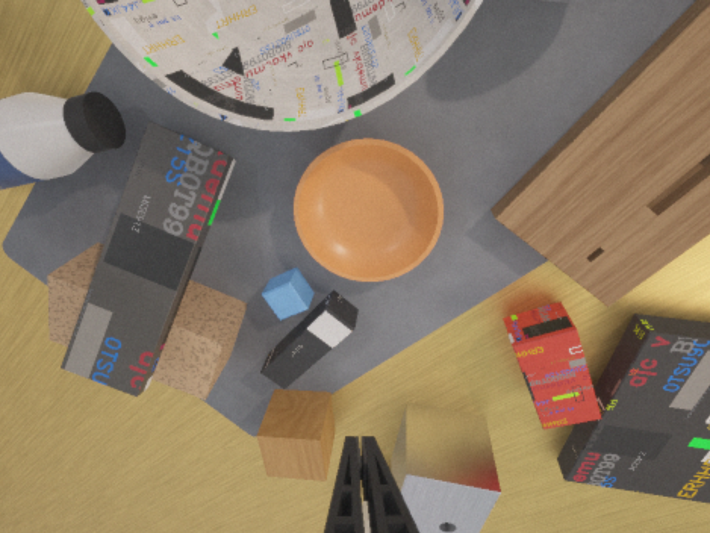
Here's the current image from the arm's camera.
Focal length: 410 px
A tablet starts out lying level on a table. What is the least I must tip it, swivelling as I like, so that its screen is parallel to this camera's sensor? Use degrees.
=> 29
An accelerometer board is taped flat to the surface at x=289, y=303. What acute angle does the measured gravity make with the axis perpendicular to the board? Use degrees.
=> 1
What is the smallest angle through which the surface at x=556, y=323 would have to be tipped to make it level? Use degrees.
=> 90
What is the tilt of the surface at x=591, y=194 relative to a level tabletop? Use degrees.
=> 0
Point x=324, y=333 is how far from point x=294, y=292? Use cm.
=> 3.6
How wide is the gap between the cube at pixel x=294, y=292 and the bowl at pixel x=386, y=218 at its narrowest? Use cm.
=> 2.4
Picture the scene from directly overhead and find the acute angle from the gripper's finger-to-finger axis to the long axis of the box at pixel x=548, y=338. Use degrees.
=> 63
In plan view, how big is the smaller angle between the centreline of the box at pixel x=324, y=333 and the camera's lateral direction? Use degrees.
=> 49
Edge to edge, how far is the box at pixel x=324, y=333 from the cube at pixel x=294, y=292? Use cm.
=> 0.8
